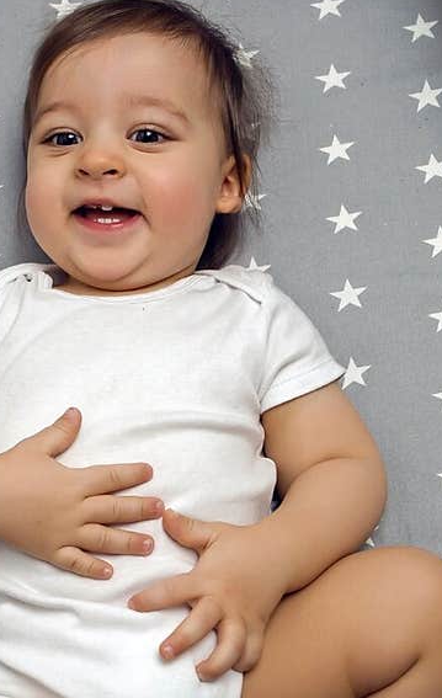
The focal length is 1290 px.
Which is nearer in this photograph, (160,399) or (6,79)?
(160,399)

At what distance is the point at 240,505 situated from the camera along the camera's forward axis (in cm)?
97

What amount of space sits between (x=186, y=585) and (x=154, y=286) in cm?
28

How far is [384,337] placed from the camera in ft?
3.66

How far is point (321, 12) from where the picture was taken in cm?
126

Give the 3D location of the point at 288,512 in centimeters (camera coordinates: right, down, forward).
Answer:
(5, 12, 95)

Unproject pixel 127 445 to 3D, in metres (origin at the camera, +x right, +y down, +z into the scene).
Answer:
(-0.07, 0.07, 0.95)

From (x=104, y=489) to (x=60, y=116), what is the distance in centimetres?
32

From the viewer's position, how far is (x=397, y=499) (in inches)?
41.4

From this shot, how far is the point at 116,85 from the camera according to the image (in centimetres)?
103

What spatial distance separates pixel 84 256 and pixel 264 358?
0.16m

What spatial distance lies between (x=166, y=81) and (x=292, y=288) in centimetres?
21

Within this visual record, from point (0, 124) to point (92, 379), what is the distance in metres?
0.33

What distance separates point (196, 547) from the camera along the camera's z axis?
0.91 metres

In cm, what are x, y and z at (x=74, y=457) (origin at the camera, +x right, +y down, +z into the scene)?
(-11, 8, 94)

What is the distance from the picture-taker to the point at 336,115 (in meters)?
1.21

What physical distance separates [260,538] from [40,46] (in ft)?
1.69

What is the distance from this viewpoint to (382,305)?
3.70 feet

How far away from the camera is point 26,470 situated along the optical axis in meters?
0.90

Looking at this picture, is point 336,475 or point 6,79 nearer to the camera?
point 336,475
